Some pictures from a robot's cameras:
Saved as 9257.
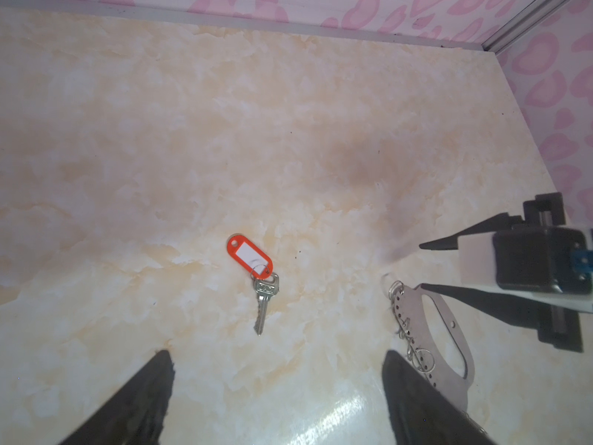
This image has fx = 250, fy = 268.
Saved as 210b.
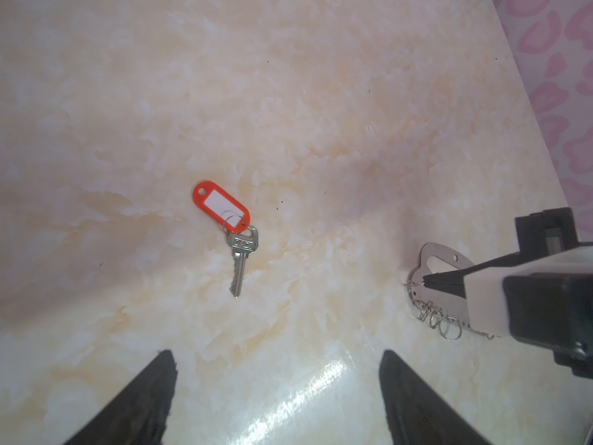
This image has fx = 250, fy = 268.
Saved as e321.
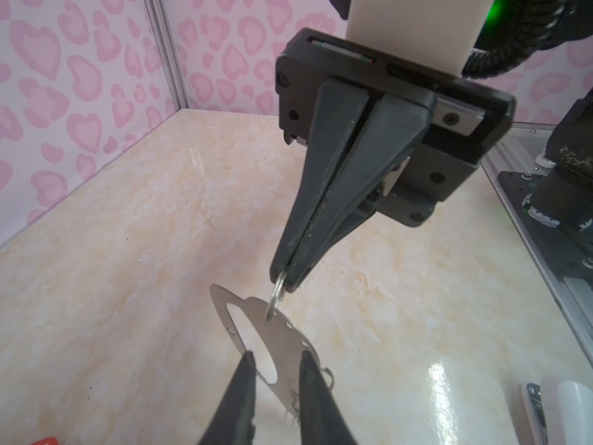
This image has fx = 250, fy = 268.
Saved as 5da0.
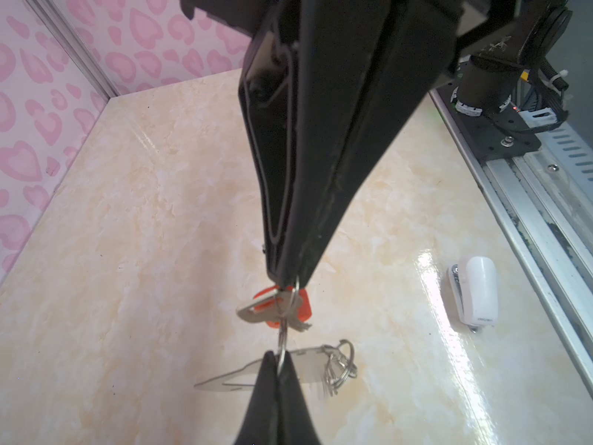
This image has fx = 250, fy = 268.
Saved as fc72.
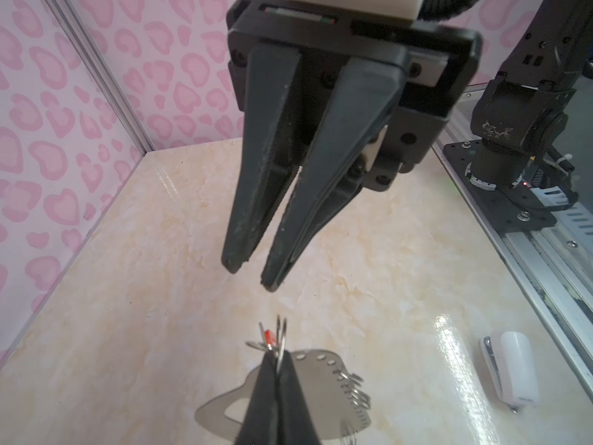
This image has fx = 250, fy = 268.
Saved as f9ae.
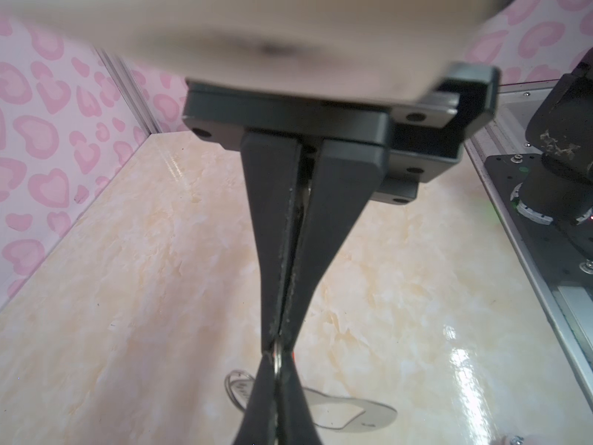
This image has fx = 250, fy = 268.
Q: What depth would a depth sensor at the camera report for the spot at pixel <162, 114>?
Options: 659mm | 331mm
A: 659mm
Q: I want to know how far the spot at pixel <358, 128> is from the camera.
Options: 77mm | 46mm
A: 77mm
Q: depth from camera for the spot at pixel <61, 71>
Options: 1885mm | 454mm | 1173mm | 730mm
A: 454mm
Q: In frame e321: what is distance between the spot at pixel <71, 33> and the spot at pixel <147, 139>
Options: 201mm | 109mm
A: 201mm
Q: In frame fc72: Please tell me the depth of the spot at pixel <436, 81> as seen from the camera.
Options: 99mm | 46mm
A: 99mm
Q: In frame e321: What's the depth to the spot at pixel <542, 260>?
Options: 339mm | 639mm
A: 339mm
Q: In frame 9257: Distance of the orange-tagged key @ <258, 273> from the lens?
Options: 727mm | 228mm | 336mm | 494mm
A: 228mm
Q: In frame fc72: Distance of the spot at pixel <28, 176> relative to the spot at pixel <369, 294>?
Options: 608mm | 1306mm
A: 608mm
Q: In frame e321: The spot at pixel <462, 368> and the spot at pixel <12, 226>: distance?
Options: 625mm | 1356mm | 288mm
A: 625mm
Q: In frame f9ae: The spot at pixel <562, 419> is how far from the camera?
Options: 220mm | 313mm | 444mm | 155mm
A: 220mm
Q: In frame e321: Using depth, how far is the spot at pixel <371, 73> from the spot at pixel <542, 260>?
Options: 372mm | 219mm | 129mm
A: 372mm
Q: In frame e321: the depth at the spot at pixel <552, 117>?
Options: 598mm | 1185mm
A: 598mm
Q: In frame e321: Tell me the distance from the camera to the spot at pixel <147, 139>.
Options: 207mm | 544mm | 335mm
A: 544mm
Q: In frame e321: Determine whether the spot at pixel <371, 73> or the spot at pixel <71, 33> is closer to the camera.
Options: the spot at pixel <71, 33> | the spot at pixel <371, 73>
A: the spot at pixel <371, 73>
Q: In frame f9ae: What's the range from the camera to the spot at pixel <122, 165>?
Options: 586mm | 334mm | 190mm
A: 586mm
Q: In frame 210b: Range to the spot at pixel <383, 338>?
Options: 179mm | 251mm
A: 251mm
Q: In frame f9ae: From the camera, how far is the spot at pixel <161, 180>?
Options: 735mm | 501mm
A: 501mm
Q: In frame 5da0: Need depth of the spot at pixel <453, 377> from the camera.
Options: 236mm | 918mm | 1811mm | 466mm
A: 236mm
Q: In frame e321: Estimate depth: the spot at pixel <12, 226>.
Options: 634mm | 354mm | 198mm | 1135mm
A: 354mm
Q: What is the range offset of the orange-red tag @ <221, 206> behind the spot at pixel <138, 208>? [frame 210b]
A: 25mm.
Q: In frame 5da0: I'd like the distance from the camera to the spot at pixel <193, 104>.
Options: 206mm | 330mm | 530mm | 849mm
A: 530mm
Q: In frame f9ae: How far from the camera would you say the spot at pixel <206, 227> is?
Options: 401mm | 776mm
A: 401mm
